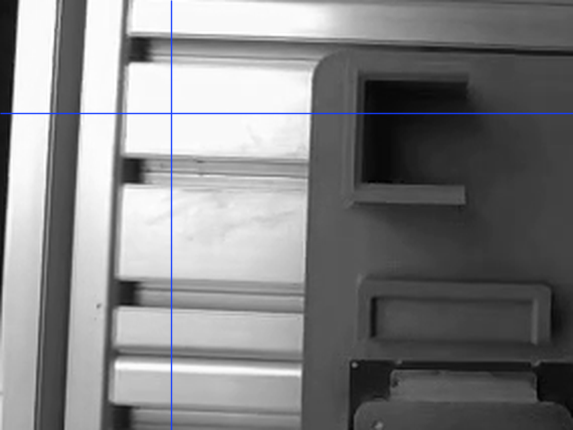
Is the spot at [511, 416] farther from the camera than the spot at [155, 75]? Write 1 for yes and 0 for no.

0

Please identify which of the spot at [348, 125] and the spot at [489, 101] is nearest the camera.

spot at [348, 125]

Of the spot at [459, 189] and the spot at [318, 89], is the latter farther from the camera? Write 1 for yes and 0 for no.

1

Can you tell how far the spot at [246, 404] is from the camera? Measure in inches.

10.5

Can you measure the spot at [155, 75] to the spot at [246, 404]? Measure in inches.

4.4

